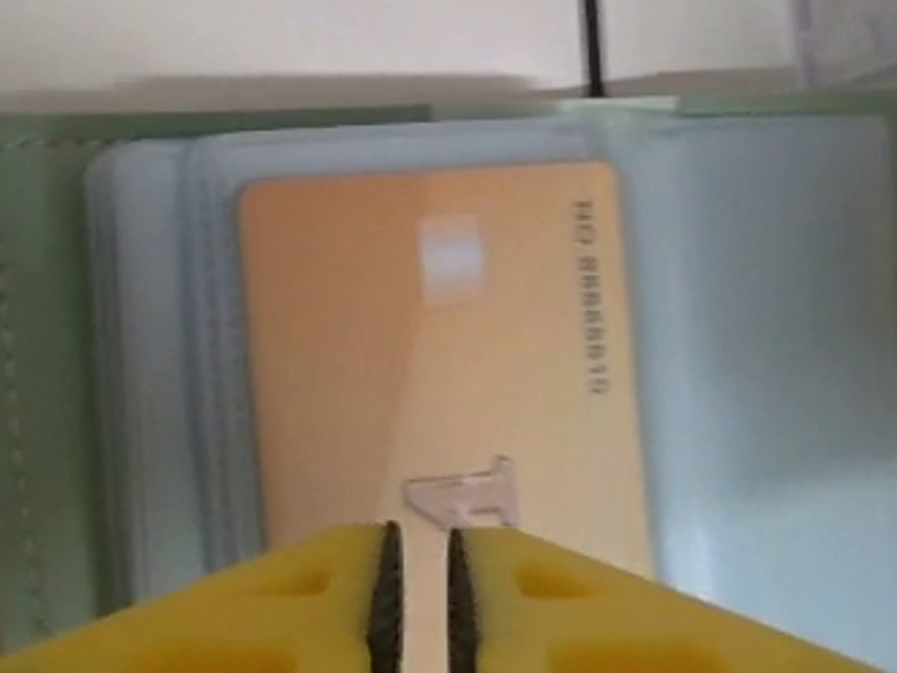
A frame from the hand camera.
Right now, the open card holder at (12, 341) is 0.049 metres from the gripper tips.
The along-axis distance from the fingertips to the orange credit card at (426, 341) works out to 0.037 metres.
